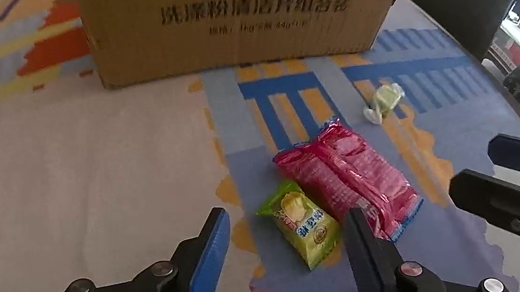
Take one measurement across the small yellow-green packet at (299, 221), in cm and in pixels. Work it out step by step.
Physical span ≈ 4.2 cm
Edges: (272, 194), (329, 251)
Span in pixels = √((329 - 272)² + (251 - 194)²) = 81 px
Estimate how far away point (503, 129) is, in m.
0.227
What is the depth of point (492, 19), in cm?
49.5
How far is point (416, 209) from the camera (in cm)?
15.9
